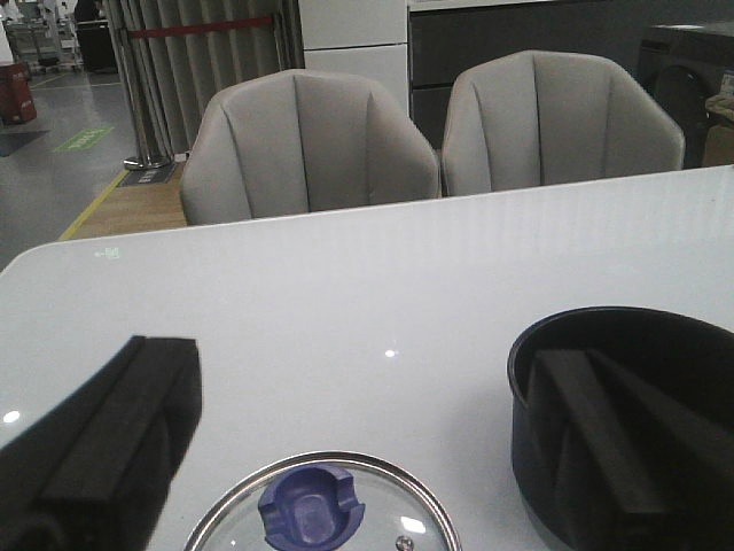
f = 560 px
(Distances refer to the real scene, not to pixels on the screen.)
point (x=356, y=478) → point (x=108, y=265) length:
49.3 centimetres.
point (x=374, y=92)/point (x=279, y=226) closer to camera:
Point (x=279, y=226).
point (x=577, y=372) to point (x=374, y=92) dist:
106.9 centimetres.
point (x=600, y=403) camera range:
9.2 centimetres.
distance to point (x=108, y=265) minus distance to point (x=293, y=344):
18.1 centimetres.
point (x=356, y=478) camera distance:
40.1 centimetres.
